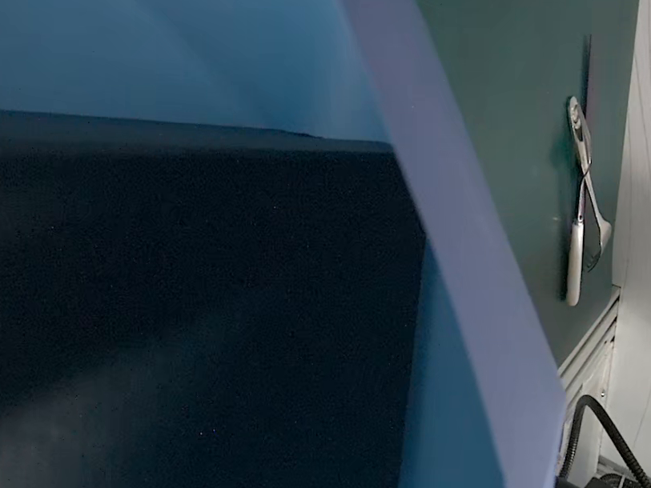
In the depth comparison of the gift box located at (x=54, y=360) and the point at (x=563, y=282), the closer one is the gift box located at (x=54, y=360).
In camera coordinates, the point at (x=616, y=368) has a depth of 67.6 cm.
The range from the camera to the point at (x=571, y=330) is 49.8 cm.
